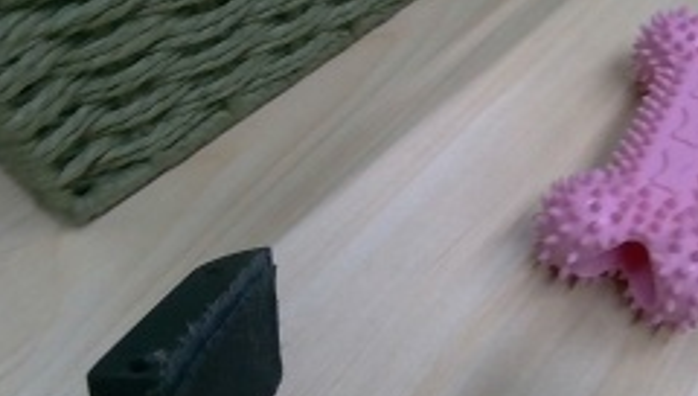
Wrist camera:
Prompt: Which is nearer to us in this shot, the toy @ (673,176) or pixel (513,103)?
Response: The toy @ (673,176) sits closer.

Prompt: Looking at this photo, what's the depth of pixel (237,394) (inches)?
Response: 3.3 in.

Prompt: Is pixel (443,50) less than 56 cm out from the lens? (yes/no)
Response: yes

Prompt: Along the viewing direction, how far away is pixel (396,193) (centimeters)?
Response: The camera is 20.1 cm from pixel (396,193).

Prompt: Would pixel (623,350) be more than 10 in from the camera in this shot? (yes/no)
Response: no

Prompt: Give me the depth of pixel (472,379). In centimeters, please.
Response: It's about 16.6 cm away.

